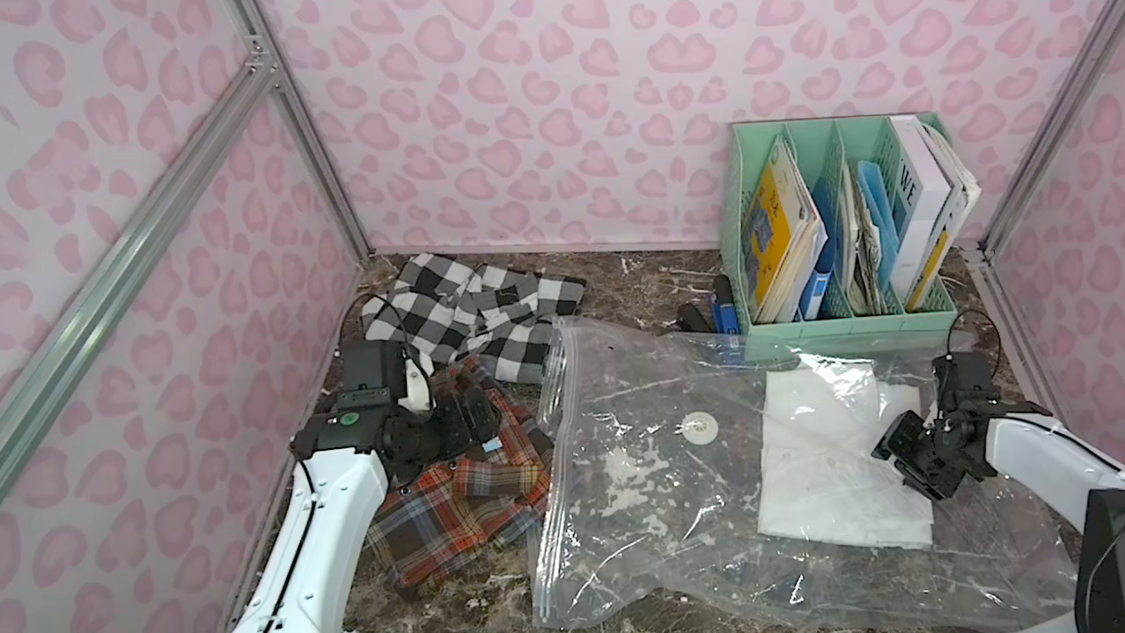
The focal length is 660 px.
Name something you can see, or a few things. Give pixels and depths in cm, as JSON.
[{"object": "white book", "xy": [921, 240], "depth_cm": 101.1}, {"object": "blue folder", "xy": [877, 205], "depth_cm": 94.6}, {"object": "green desk file organizer", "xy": [830, 230], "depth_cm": 89.4}, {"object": "yellow book", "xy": [784, 232], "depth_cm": 95.7}]
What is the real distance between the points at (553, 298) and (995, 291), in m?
0.792
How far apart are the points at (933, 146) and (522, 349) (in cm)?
70.6
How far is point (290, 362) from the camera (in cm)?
106.1
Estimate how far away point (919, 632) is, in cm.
81.5
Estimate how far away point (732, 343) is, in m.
1.052
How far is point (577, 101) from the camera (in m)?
1.049
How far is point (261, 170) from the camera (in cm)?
97.3
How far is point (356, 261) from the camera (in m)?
1.259
